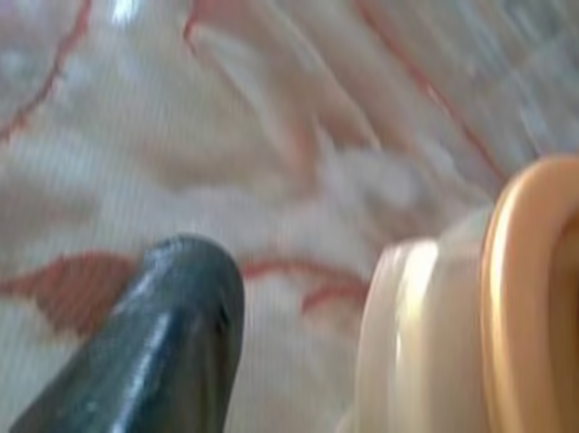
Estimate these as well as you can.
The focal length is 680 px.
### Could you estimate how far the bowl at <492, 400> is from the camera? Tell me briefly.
Around 76 mm.

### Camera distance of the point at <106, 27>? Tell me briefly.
166 mm.

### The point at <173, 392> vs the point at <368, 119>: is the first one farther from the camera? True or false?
false

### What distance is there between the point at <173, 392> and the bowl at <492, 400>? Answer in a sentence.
That's roughly 36 mm.

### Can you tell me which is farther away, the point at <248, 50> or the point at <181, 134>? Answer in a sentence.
It would be the point at <248, 50>.

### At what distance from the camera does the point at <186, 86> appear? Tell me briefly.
About 171 mm from the camera.

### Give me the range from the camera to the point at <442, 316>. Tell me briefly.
Looks like 93 mm.

